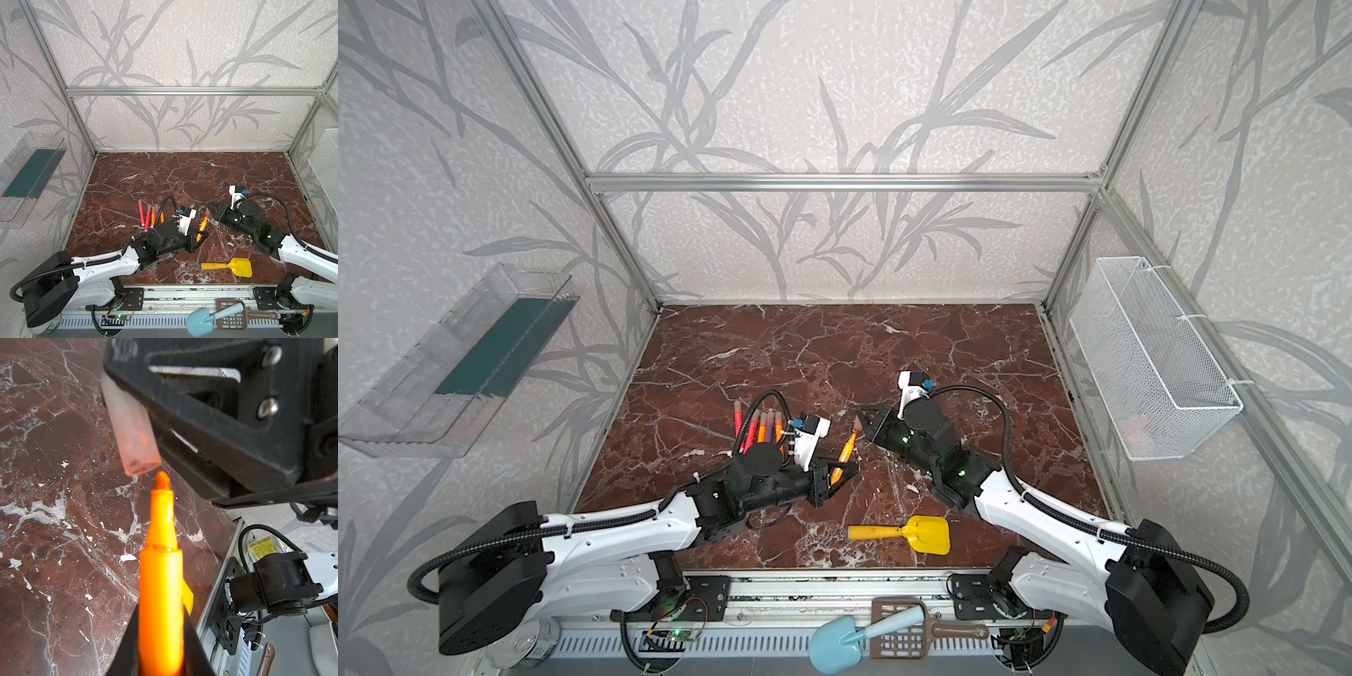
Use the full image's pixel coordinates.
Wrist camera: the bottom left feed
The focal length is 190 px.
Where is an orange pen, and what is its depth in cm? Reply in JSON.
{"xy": [160, 572], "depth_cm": 5.8}
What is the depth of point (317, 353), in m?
0.077
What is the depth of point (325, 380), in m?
0.076
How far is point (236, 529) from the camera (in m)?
0.586
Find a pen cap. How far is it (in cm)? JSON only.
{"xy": [130, 422], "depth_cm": 7.4}
